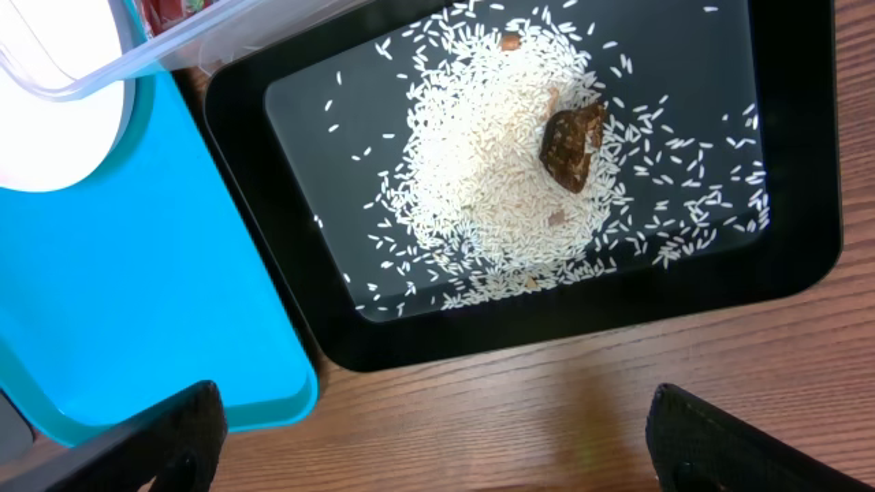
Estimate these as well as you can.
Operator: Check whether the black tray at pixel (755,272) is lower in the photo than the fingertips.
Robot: no
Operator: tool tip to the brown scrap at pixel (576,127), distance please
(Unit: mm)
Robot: 161 millimeters
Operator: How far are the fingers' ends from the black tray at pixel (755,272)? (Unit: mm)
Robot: 220 millimeters
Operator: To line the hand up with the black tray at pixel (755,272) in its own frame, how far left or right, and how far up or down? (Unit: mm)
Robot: right 170 millimeters, then down 39 millimeters
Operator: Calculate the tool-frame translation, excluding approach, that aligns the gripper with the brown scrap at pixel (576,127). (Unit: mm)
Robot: right 67 millimeters, then up 34 millimeters
